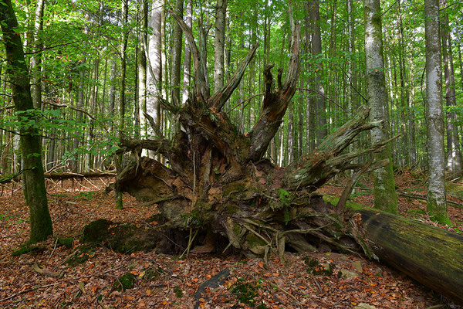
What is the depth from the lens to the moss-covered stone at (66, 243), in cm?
446.1
